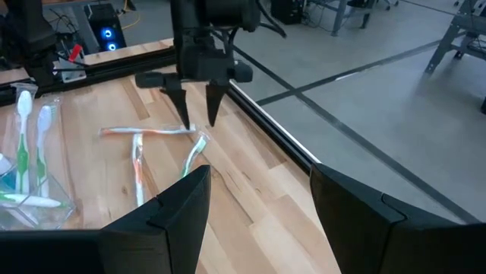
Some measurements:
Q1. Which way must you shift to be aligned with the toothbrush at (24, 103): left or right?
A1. left

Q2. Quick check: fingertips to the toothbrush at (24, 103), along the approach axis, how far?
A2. 8.2 in

